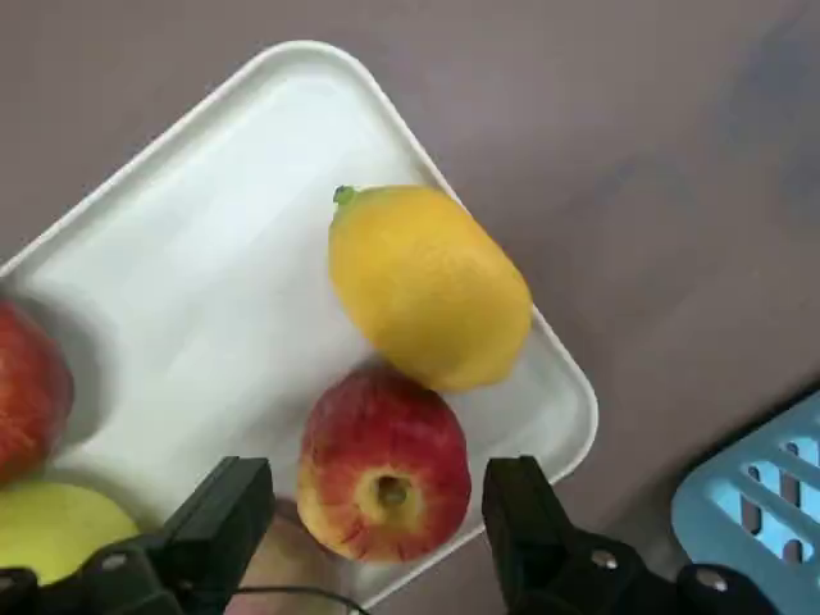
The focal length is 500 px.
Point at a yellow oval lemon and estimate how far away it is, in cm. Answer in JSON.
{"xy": [428, 287], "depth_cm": 16.1}
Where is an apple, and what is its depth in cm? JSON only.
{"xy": [382, 490], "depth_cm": 18.3}
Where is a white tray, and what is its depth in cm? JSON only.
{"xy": [181, 287], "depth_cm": 21.6}
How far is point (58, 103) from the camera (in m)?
0.20
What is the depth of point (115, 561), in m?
0.09
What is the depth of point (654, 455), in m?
0.24
